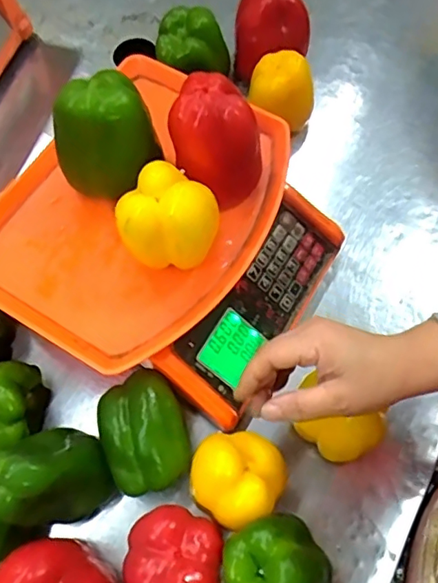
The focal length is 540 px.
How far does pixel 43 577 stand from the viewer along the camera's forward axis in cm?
40.1

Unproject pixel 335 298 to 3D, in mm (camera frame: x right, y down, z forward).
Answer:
(123, 7, 578)

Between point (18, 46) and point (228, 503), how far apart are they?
0.625 m

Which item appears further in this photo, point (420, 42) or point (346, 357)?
point (420, 42)

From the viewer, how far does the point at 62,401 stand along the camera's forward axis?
21.62 inches

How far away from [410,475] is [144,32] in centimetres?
62.5

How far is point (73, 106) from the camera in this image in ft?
1.318

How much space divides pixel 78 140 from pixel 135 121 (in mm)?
47

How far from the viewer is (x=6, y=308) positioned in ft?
1.444

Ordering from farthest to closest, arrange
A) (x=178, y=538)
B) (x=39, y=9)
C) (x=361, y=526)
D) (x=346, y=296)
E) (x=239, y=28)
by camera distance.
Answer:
1. (x=39, y=9)
2. (x=239, y=28)
3. (x=346, y=296)
4. (x=361, y=526)
5. (x=178, y=538)

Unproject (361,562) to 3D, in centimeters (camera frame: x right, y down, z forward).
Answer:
(12.4, 23.6, 47.6)

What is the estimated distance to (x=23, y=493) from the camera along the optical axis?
40.1 cm

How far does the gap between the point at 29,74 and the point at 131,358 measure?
1.693ft

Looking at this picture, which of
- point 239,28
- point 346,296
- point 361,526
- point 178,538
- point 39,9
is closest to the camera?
point 178,538

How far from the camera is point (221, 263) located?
46.0cm

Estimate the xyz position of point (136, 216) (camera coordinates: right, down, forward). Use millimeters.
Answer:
(-58, -53, 386)

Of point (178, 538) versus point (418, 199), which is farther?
point (418, 199)

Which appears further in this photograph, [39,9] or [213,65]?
[39,9]

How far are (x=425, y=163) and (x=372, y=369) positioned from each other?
352 mm

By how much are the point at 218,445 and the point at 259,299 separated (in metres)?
0.145

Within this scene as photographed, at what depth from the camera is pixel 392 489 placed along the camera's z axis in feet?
1.644

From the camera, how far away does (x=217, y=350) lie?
1.634 feet

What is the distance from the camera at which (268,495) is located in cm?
42.7
